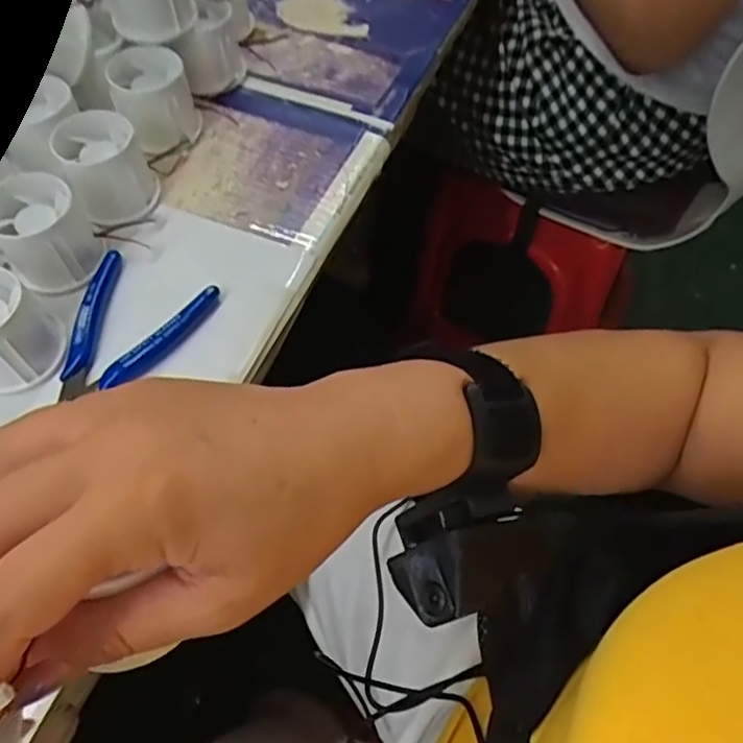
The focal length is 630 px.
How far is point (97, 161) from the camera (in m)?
0.389
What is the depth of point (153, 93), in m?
0.423
